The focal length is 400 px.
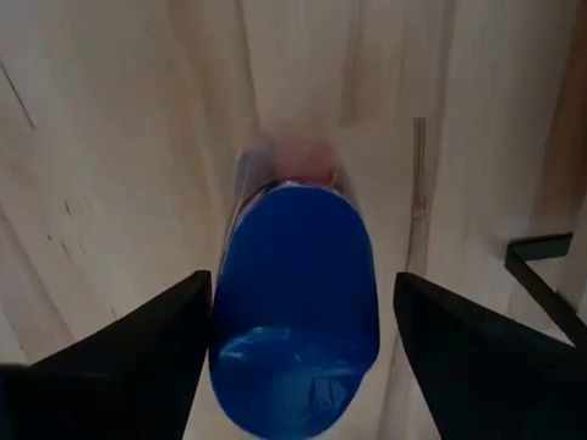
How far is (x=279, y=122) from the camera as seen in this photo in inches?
5.84

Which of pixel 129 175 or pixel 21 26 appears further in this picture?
pixel 129 175

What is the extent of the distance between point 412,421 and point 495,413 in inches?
8.06

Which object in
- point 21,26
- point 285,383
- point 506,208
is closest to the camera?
point 285,383

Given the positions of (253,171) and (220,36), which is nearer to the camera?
(220,36)

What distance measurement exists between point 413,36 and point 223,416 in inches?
8.74

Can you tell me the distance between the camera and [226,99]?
0.468 ft

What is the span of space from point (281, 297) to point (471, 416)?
0.142 ft

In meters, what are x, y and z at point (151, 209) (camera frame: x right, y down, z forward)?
(-0.060, -0.004, 0.162)

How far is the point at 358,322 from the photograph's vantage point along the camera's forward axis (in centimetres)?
8.9

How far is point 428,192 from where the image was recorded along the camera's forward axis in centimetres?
16.8

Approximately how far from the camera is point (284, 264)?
88 millimetres

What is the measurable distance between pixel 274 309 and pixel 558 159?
0.144 meters

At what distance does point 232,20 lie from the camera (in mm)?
130

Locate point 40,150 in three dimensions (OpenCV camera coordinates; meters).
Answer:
(-0.097, -0.026, 0.146)

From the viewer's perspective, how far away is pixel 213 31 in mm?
131

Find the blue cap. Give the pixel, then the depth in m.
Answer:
[297,319], 0.084 m

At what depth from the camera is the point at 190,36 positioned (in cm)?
13.1
